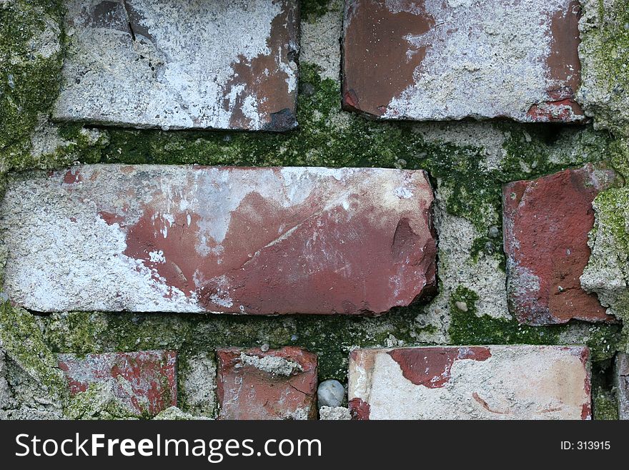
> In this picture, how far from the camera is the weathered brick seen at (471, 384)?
0.410 m.
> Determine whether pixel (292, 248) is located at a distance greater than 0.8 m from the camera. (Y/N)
N.
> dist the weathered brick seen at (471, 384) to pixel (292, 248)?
0.101 m.
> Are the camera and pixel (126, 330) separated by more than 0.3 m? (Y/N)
Y.
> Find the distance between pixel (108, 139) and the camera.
0.414 m.
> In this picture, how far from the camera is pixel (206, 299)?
0.407 m.
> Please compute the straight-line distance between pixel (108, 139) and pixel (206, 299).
0.085 m.
